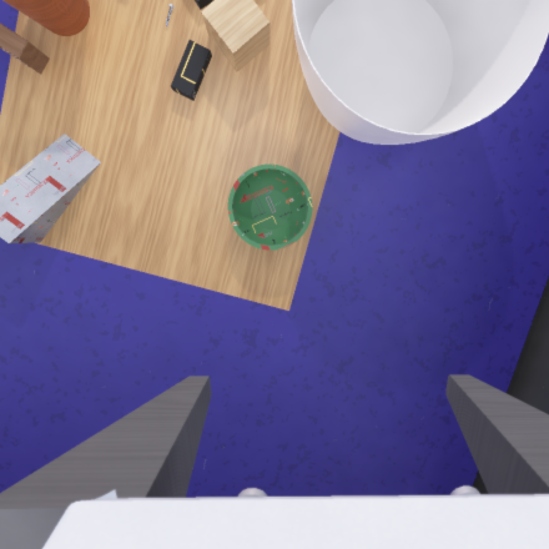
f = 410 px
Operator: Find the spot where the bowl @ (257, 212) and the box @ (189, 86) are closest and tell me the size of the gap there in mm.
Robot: 100
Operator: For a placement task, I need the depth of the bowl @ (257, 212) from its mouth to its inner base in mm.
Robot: 32
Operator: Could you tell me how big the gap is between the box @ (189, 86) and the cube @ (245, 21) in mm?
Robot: 11
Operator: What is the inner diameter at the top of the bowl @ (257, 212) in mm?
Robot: 83
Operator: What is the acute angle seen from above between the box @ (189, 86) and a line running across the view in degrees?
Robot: 66
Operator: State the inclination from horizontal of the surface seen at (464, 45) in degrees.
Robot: 77
